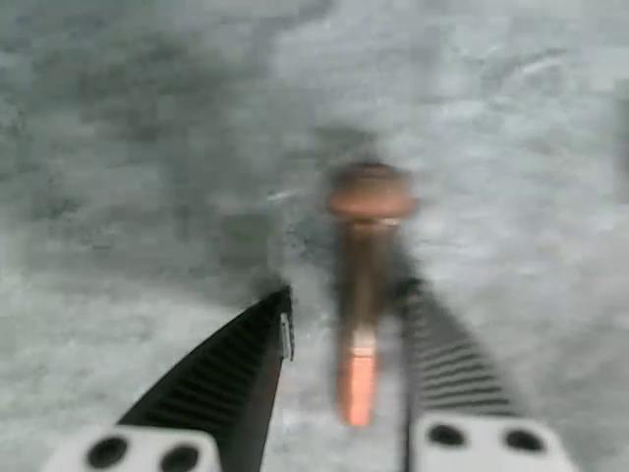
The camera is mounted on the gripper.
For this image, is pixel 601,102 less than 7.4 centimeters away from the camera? no
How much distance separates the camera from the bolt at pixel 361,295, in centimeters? 10 centimeters
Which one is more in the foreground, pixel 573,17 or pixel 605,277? pixel 573,17
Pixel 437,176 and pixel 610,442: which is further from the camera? pixel 610,442
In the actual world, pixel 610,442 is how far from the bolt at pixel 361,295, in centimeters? 9 centimeters
